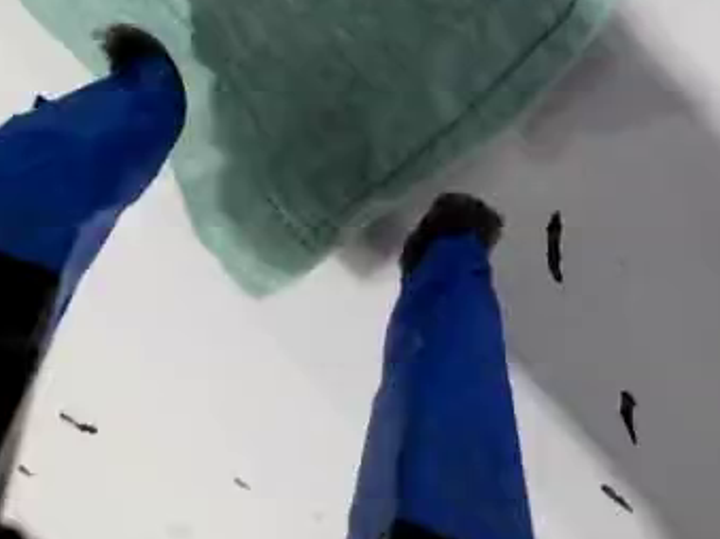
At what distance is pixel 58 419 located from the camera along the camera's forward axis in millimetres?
265

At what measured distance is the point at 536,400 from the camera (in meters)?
0.189

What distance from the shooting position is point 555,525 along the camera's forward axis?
20.1 cm

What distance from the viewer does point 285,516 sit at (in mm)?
239

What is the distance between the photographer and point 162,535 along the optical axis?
0.268m

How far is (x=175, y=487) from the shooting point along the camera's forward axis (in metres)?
0.254

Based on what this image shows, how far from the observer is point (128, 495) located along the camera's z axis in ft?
0.871

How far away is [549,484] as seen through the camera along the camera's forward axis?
0.647ft

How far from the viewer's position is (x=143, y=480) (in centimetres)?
25.9
